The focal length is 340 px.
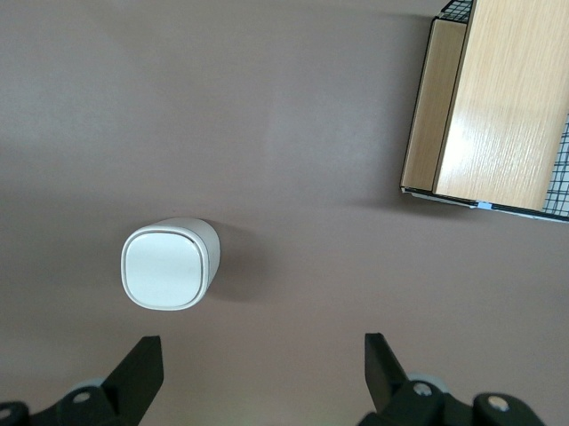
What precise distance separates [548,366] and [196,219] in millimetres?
747

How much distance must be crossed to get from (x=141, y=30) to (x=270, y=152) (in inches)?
12.04

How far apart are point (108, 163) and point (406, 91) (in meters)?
0.551

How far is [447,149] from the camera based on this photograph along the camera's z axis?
464 millimetres

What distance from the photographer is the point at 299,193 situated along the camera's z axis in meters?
0.628

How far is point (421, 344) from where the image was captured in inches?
26.31

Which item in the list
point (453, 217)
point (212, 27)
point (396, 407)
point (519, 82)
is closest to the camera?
point (396, 407)

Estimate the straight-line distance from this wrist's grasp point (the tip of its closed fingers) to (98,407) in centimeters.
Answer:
7.7

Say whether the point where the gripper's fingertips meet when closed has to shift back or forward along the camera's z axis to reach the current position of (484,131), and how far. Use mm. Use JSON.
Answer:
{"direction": "forward", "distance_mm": 305}

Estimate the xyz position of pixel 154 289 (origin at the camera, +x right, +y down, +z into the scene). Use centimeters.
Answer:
(-20.4, 11.6, 51.9)

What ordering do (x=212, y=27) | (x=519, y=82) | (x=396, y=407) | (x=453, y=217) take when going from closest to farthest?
(x=396, y=407)
(x=519, y=82)
(x=212, y=27)
(x=453, y=217)

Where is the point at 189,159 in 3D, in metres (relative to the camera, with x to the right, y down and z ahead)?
(-0.178, -0.099, 0.619)

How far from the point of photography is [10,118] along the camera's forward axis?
60.9 cm

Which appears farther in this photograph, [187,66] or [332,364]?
[332,364]

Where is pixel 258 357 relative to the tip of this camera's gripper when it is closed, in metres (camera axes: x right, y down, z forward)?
(-0.050, 0.230, 0.517)

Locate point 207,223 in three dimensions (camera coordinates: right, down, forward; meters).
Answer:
(-0.149, 0.018, 0.634)

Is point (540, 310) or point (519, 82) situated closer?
point (519, 82)

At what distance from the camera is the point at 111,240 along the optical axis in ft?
2.100

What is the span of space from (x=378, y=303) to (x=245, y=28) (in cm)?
55.5

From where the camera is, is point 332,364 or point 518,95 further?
point 332,364

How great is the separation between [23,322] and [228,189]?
48.2 cm

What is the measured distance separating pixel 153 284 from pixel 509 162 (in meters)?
0.541

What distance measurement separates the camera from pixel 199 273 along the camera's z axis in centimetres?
51.5

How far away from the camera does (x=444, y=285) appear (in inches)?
25.67

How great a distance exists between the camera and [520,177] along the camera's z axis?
467 millimetres

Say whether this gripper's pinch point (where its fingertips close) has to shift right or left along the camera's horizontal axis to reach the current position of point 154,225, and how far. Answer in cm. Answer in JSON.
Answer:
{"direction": "left", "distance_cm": 19.6}

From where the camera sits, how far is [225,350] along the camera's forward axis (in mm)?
670
